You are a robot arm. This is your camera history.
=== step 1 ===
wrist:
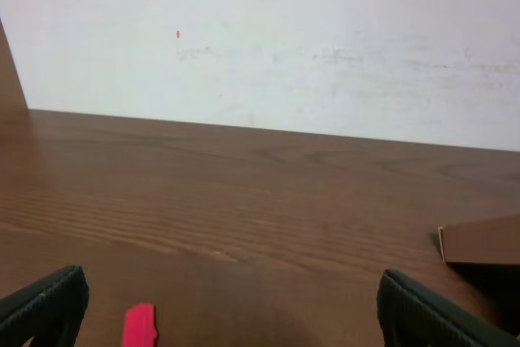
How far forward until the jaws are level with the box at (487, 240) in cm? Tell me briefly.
14.6 cm more.
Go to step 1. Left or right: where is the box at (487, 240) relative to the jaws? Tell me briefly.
Easy: right.
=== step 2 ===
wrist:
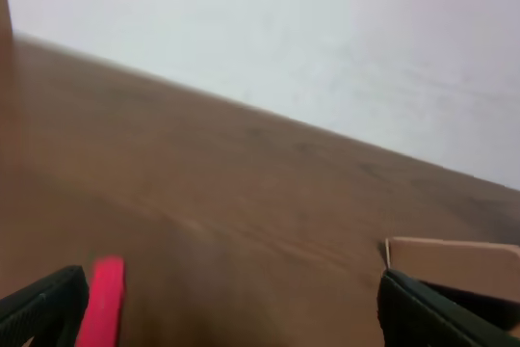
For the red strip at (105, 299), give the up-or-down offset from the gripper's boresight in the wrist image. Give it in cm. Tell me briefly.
Estimate: 11.5 cm down.
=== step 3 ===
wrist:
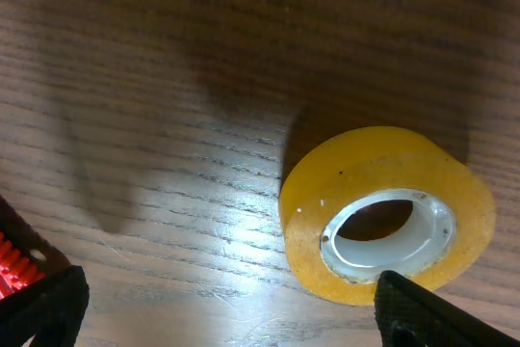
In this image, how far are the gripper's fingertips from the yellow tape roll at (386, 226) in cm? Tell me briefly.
Roughly 5.7 cm.
